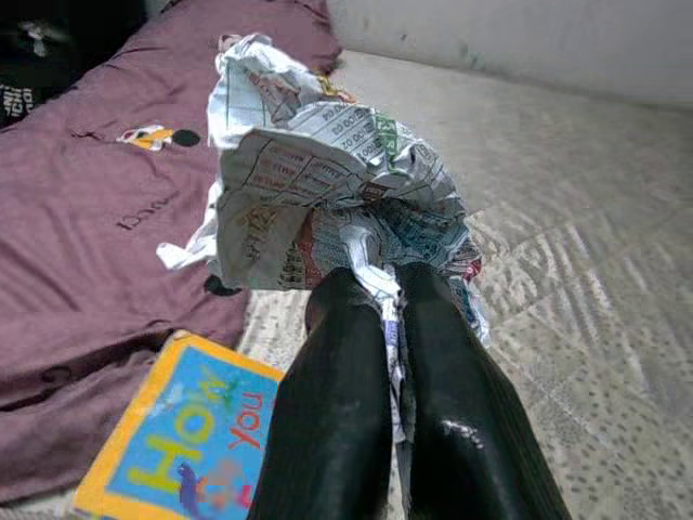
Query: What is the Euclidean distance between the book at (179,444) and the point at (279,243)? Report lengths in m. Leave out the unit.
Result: 0.309
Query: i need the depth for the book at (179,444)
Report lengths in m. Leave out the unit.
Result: 0.353
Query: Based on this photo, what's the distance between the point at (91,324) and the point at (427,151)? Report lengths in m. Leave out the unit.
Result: 0.409
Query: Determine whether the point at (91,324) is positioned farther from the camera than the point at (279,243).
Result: yes
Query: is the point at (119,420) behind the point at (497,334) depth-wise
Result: no
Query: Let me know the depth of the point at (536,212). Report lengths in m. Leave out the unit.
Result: 0.764
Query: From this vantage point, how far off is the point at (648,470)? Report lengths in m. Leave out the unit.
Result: 0.432
